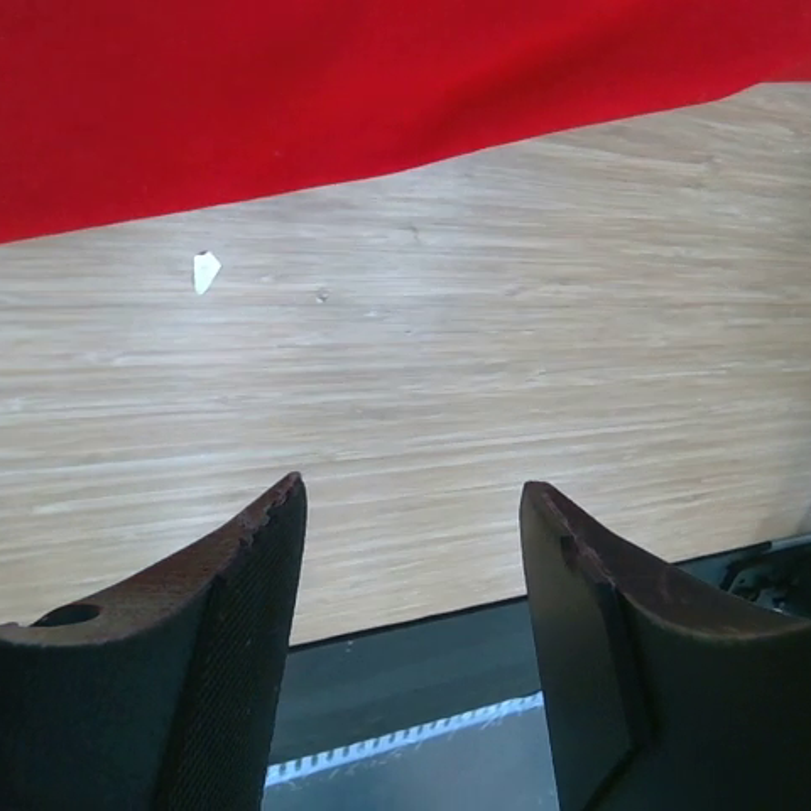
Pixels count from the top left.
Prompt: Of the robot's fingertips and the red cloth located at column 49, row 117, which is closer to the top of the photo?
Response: The red cloth located at column 49, row 117.

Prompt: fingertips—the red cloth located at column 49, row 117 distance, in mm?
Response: Approx. 163 millimeters.

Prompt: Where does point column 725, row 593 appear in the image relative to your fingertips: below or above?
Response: Below.

